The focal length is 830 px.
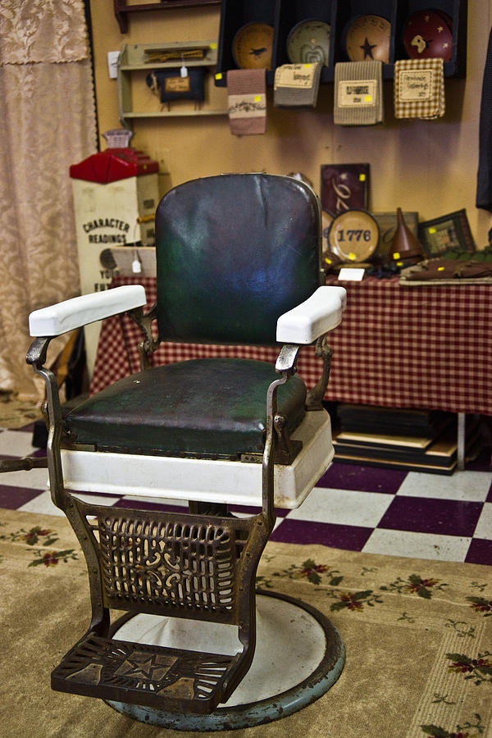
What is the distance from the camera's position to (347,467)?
346 centimetres

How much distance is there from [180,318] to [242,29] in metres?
2.19

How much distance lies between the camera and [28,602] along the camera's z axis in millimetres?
2414

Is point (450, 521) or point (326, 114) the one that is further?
point (326, 114)

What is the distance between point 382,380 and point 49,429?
6.04ft

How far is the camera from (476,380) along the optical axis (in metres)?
3.21

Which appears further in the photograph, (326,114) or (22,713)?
(326,114)

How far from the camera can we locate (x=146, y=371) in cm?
209

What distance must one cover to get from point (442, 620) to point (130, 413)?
3.49ft

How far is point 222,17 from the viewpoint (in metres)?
3.72

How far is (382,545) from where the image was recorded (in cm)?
272

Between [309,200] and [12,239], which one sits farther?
[12,239]

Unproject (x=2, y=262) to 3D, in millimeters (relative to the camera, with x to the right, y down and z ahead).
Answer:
(-1332, -582, 4527)

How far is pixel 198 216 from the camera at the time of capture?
6.96 feet

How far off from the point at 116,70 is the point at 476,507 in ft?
9.05

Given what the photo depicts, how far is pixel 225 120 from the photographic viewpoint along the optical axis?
4.06 metres

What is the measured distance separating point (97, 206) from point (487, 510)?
7.61ft

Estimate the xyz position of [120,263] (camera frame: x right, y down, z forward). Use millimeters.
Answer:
(-572, -479, 3754)

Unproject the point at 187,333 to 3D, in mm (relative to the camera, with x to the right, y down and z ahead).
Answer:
(-154, -94, 2176)

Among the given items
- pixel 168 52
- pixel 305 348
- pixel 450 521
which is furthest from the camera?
pixel 168 52

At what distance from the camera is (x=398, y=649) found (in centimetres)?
211

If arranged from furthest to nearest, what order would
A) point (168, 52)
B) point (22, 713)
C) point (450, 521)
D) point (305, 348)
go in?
point (168, 52) > point (305, 348) > point (450, 521) > point (22, 713)

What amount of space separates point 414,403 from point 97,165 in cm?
189
